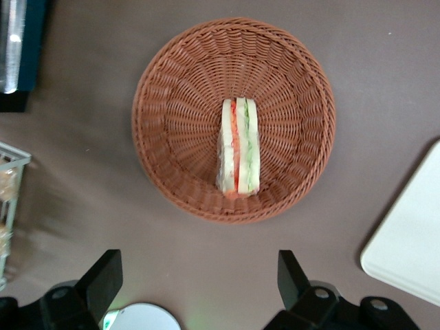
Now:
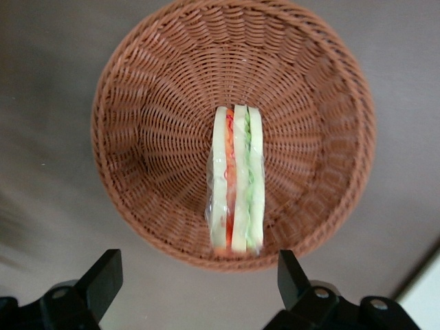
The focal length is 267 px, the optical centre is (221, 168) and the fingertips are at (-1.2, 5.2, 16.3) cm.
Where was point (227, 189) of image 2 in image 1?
[233, 153]
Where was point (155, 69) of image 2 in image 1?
[178, 74]
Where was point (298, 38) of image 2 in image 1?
[279, 49]
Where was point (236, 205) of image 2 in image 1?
[240, 163]
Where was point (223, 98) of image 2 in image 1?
[227, 93]
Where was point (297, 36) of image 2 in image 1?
[278, 48]
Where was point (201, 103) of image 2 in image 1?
[212, 97]
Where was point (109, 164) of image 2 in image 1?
[144, 144]
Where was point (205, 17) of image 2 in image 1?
[214, 36]
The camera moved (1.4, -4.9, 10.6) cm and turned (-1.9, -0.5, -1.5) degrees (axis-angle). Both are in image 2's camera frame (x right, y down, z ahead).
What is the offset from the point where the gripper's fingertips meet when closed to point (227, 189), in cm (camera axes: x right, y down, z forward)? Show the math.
Same point in image 1: (233, 153)
Lens distortion: small
Without the rotation = (233, 153) rotated by (1.9, 0.5, 1.5) degrees = (236, 144)
Disparity in y = 144 − 189 = -45 px
Pixels from centre = 144 − 168 = -24 px
Depth = (focal length × move down − pixels from centre × move ahead) / disparity = (267 × (-4.9) − (-24) × 10.6) / (-45) = (-1308.3 − (-254.4)) / (-45) = -1053.9 / (-45) = 23.4 cm
Right of the camera = (x − centre x) × depth / focal length = (227 − 221) × 23.4 / 267 = 0.5 cm
Down from the camera = (y − centre y) × depth / focal length = (189 − 168) × 23.4 / 267 = 1.8 cm
From the fingertips = (right, down, depth) − fingertips = (0.5, 1.8, 23.4) − (-1.2, 5.2, 16.3) = (1.7, -3.4, 7.1) cm
Between the fingers? no
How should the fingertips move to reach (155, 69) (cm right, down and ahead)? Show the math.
Same point in image 1: (178, 74)
Lens distortion: small
Without the rotation = (178, 74) rotated by (1.9, 0.5, 1.5) degrees = (182, 63)
Disparity in x = 182 − 155 = 27 px
Pixels from centre = 182 − 221 = -39 px
Depth = (focal length × move right − pixels from centre × move ahead) / disparity = (267 × 1.4 − (-39) × 10.6) / 27 = (373.8 − (-413.4)) / 27 = 787.2 / 27 = 29.2 cm
Right of the camera = (x − centre x) × depth / focal length = (155 − 221) × 29.2 / 267 = -7.2 cm
Down from the camera = (y − centre y) × depth / focal length = (69 − 168) × 29.2 / 267 = -10.8 cm
From the fingertips = (right, down, depth) − fingertips = (-7.2, -10.8, 29.2) − (-1.2, 5.2, 16.3) = (-6.0, -16.0, 12.9) cm
Between the fingers? no
